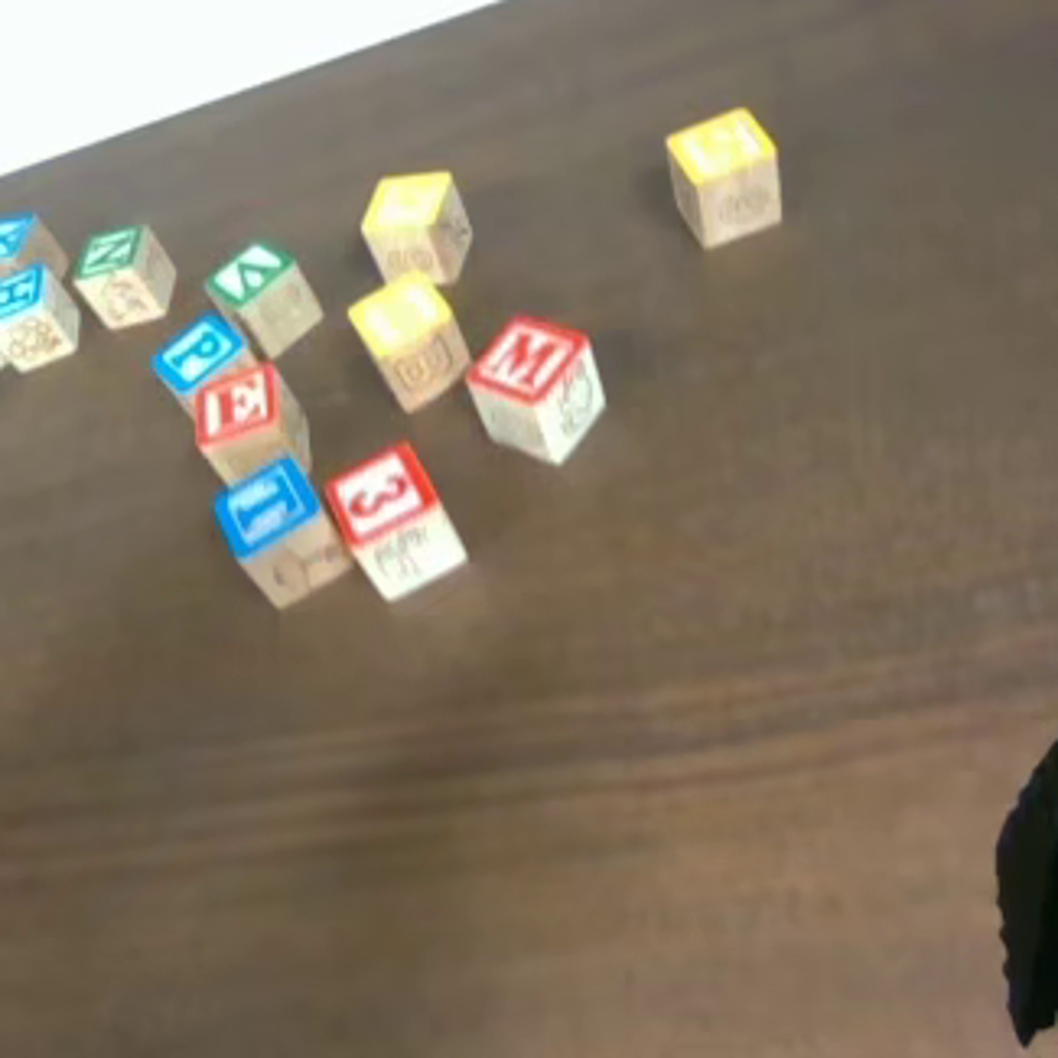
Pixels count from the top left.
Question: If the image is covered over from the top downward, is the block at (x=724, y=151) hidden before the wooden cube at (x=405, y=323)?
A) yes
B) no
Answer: A) yes

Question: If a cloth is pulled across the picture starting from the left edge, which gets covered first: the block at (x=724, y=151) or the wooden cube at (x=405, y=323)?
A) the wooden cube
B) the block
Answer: A) the wooden cube

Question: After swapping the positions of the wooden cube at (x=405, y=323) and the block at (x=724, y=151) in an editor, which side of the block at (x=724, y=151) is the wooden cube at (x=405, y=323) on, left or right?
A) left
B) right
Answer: B) right

